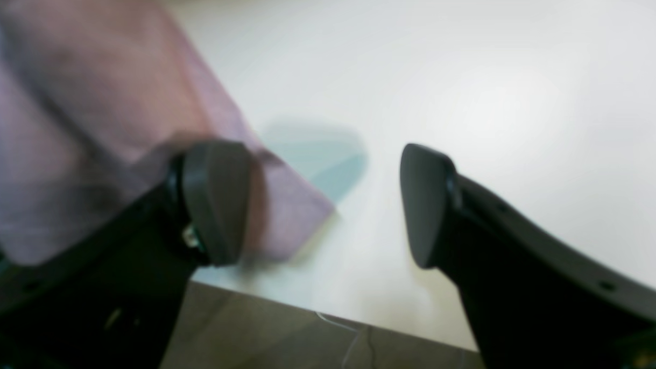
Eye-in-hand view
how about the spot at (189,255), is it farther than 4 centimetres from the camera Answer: Yes.
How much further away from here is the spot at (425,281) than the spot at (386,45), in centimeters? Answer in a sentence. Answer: Along the optical axis, the spot at (425,281) is offset behind the spot at (386,45) by 4.3 centimetres.
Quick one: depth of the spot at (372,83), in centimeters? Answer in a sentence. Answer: The spot at (372,83) lies at roughly 11.8 centimetres from the camera.
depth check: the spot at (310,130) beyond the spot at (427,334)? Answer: No.
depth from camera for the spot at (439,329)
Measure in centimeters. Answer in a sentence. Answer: In this image, the depth of the spot at (439,329) is roughly 17.1 centimetres.
